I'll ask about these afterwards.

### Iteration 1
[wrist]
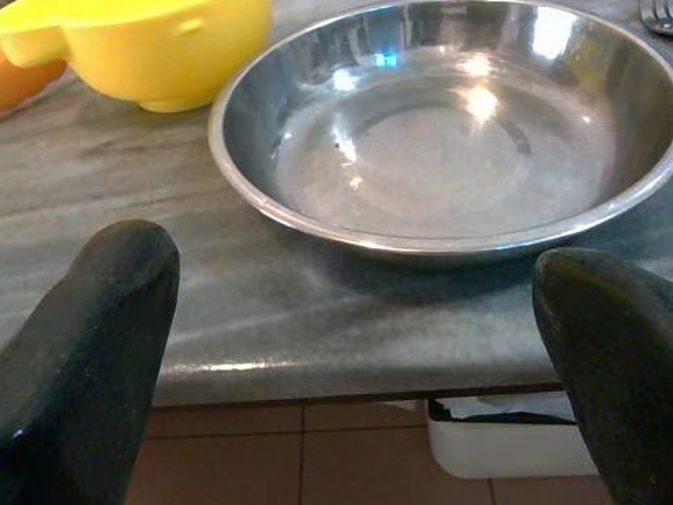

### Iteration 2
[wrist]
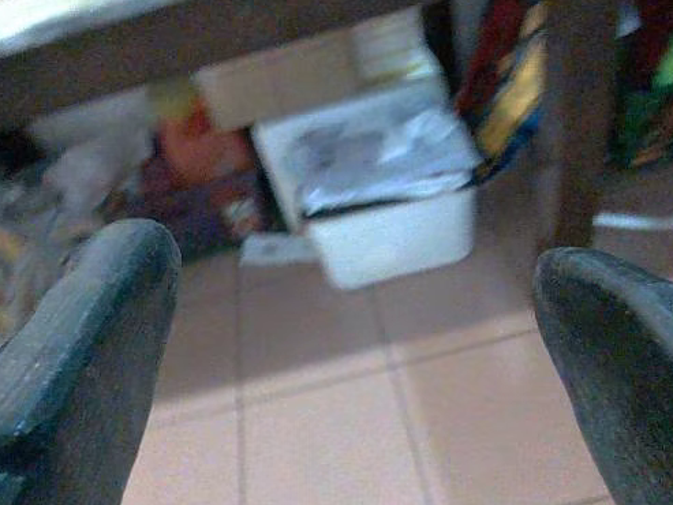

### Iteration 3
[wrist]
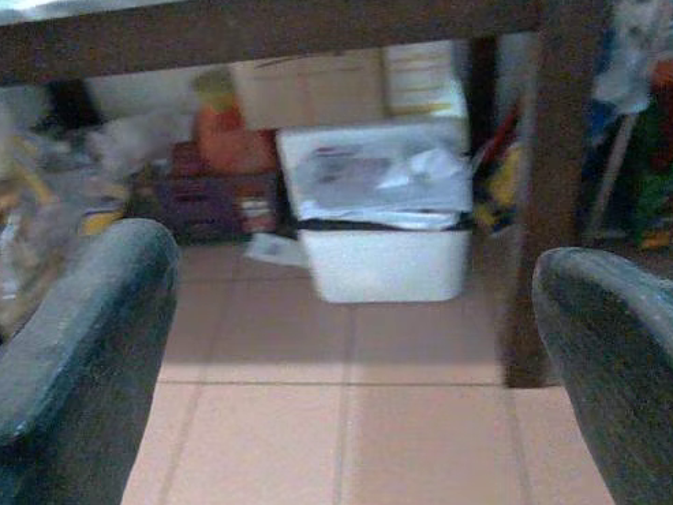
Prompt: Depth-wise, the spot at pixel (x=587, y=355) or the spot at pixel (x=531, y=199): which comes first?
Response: The spot at pixel (x=587, y=355).

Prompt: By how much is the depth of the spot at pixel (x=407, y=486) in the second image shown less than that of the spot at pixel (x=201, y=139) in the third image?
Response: 37.6 centimeters.

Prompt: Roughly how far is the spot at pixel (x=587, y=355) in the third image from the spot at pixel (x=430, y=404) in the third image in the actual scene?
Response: 90.4 centimeters.

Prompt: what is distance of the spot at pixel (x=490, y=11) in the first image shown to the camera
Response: 23.7 centimeters.

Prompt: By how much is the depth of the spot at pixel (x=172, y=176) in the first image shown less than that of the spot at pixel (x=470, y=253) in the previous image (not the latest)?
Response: 87.7 centimeters.

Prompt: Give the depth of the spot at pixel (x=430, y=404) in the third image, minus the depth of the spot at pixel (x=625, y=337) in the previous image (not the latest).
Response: 87.3 centimeters.

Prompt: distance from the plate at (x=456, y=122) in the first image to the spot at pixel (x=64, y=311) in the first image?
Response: 19.2 centimeters.

